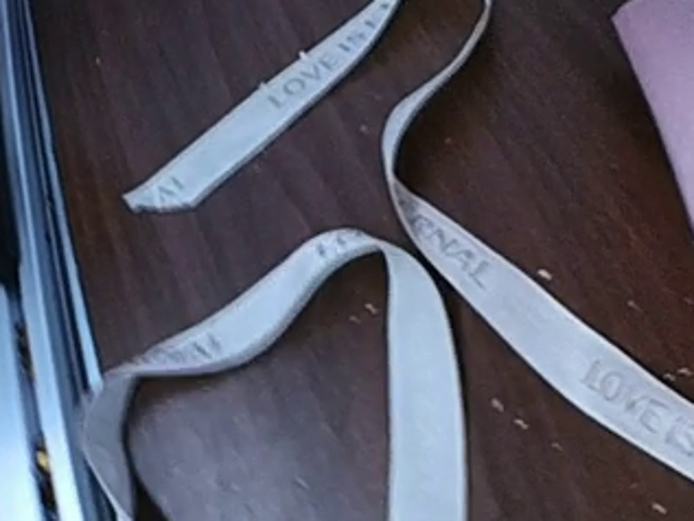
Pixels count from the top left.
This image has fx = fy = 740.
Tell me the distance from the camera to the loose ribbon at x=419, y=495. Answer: 22.9cm, roughly.
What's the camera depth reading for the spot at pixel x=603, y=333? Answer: It's 23.8cm away.
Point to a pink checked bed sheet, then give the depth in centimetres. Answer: I'd need a view that shows the pink checked bed sheet, and this one doesn't.
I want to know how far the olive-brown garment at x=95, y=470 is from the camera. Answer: I can't spot any olive-brown garment.
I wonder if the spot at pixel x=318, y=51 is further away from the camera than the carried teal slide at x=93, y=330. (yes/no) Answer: The camera can't see the carried teal slide from here.
